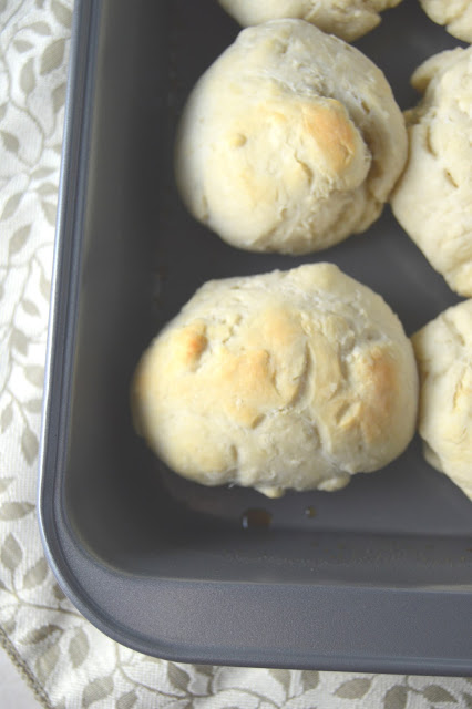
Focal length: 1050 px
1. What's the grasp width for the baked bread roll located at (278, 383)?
That'd be about 0.083 m.
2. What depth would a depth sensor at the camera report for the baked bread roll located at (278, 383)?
Its depth is about 0.301 m.
